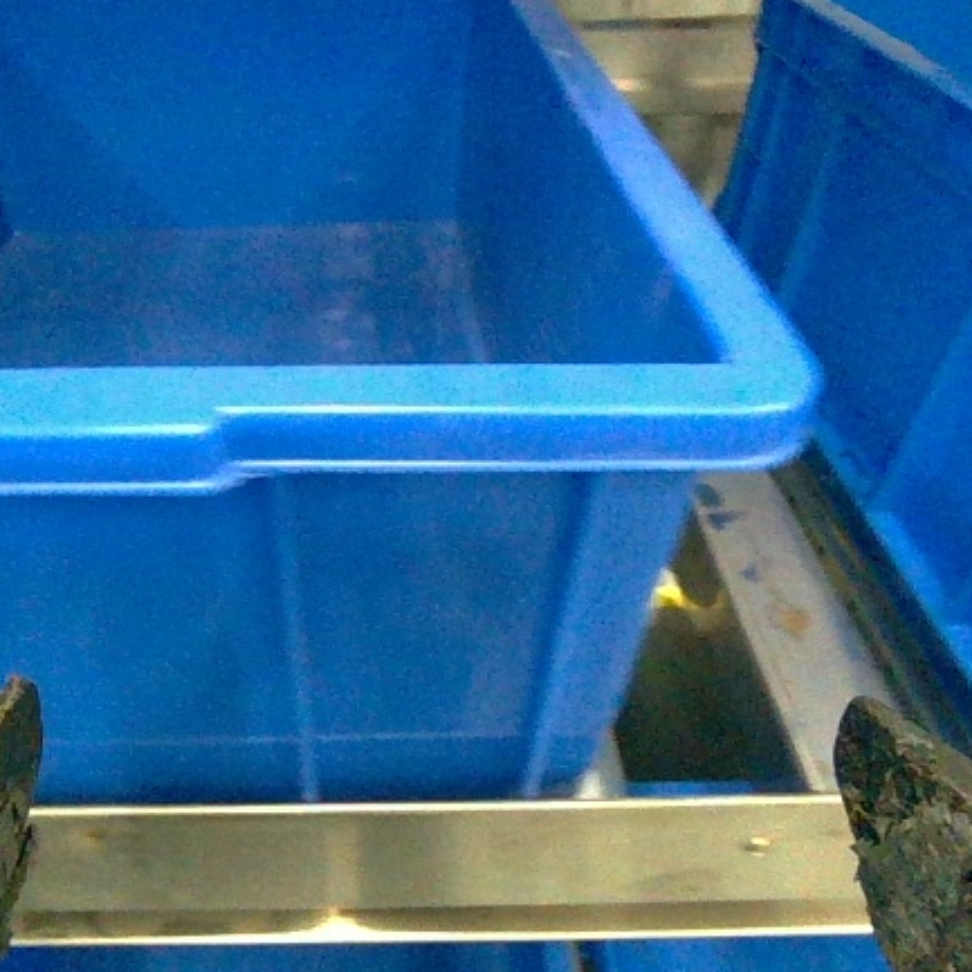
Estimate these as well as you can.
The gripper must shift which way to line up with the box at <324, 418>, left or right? The answer is left.
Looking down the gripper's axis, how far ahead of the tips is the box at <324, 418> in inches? That'd be 2.8 in.
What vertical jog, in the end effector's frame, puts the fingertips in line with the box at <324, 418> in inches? Looks like 0.2 in up.
